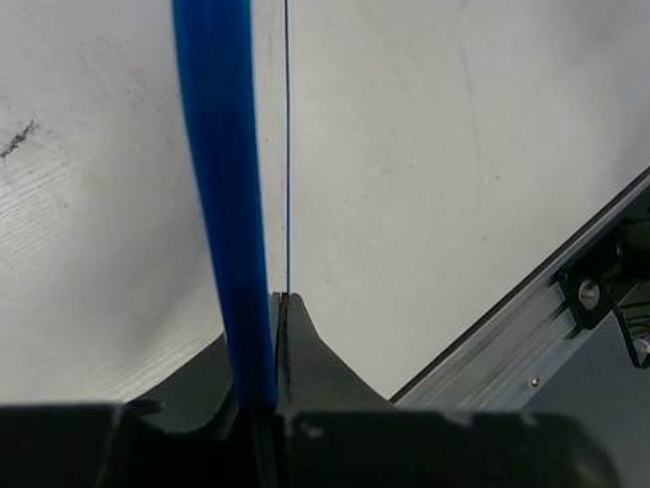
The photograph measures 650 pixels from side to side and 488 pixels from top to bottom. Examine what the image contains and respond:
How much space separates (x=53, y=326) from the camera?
0.296m

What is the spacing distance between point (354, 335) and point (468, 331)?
0.115m

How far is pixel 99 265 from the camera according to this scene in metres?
0.309

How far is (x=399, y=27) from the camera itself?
42.4cm

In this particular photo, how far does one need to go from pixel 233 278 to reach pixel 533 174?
0.484 meters

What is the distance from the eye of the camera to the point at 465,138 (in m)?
0.454

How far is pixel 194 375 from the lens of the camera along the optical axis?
0.085 metres

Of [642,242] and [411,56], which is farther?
[642,242]

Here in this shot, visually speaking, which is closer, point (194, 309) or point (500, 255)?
point (194, 309)

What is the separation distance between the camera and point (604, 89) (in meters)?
0.547

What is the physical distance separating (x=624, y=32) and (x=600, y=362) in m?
0.345

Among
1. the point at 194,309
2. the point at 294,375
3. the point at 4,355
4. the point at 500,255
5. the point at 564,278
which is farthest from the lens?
the point at 564,278

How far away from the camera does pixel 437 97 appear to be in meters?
0.441

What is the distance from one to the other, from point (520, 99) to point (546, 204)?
10.0 cm

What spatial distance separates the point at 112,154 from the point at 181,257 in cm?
7.7

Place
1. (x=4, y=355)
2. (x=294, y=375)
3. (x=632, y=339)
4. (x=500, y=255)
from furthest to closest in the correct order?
1. (x=632, y=339)
2. (x=500, y=255)
3. (x=4, y=355)
4. (x=294, y=375)

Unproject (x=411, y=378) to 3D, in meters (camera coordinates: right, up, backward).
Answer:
(0.068, -0.107, -0.421)

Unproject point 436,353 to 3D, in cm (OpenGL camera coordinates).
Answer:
(9.1, -8.9, -43.2)

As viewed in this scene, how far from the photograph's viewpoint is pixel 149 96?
32.8 cm

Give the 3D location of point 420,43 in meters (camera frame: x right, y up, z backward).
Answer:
(0.078, 0.165, -0.434)

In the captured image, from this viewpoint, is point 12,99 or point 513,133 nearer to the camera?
point 12,99

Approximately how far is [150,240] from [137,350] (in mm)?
69

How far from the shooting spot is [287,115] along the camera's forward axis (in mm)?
374
